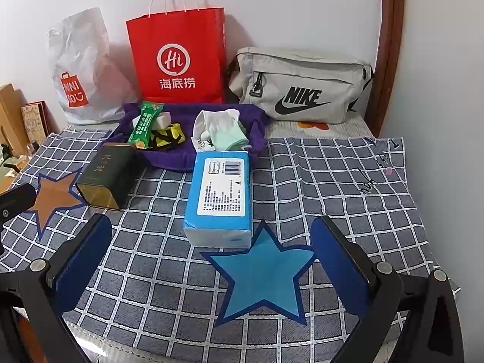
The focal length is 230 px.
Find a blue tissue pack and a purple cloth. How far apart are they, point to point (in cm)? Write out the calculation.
Blue tissue pack: at (218, 208), depth ≈ 30.7 cm
Purple cloth: at (178, 158), depth ≈ 43.3 cm
Offset across the image ≈ 9.4 cm
Depth offset = 43.3 - 30.7 = 12.6 cm
Straight-line distance = √(offset across the image² + depth offset²) = √(9.4² + 12.6²) = 15.7 cm
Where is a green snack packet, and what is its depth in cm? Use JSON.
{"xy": [140, 136], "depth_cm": 48.2}
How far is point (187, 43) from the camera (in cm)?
51.3
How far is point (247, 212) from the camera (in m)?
0.300
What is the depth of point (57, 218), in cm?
36.1
